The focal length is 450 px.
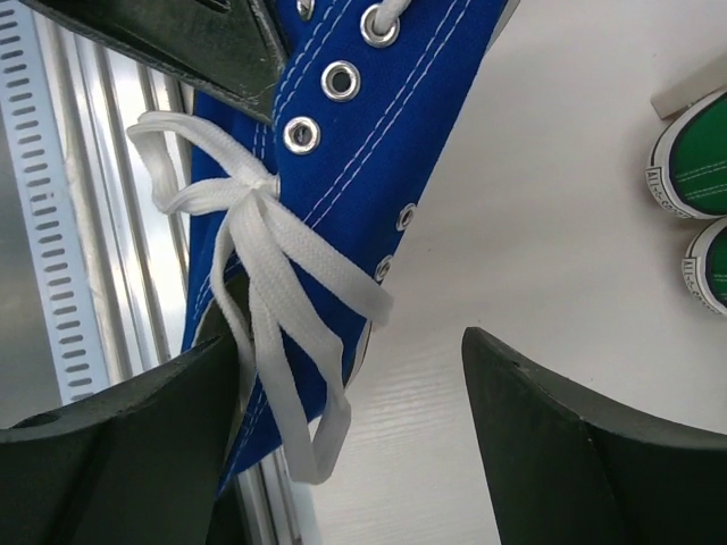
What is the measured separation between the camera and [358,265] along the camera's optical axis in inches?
4.53

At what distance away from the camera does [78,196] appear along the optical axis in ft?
1.082

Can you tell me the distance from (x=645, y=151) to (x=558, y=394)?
0.987 ft

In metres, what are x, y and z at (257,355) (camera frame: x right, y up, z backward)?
(-0.028, -0.021, -0.117)

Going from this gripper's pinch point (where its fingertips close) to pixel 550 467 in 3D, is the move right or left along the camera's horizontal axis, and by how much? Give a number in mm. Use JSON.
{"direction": "right", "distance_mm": 38}

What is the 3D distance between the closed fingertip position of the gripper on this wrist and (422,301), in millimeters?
179

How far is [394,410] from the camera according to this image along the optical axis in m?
0.323

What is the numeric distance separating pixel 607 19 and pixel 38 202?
441 millimetres

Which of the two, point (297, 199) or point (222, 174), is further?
point (222, 174)

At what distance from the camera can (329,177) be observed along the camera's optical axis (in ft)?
0.359

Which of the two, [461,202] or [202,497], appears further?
[461,202]

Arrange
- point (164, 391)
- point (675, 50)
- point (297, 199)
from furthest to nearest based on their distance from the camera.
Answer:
point (675, 50) → point (297, 199) → point (164, 391)

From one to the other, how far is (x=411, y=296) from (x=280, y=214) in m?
0.223

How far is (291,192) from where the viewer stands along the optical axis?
0.111 m

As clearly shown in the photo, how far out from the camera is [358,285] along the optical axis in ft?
0.366

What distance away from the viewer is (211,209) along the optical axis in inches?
5.05

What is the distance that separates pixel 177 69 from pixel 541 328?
28.1 cm

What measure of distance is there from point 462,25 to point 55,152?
0.344 metres

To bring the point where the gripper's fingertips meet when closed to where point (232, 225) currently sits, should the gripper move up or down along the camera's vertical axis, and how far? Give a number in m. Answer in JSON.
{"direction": "up", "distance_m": 0.033}

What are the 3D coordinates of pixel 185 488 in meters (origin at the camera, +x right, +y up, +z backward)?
(-0.040, -0.047, -0.098)

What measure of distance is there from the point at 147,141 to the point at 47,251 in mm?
249

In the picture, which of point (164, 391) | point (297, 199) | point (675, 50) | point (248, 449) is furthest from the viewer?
point (675, 50)

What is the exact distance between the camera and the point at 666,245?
31.5 centimetres

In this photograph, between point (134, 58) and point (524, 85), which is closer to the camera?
point (134, 58)

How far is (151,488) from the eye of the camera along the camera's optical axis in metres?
0.082

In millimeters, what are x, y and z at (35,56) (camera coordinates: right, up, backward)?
(-246, 166, -331)

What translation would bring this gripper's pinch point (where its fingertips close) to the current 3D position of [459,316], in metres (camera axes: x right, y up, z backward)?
(0.073, -0.009, -0.172)
